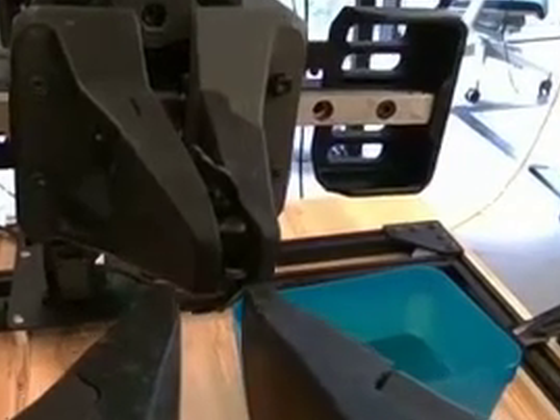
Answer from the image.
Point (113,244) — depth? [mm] It's roughly 149 mm from the lens.
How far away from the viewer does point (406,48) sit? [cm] It's 21.2 cm away.
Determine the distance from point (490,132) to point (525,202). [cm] Just about 62.8 cm.
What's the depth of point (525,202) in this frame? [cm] Point (525,202) sits about 265.9 cm away.
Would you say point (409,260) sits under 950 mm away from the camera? yes
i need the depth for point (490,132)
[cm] It's 319.9 cm away.
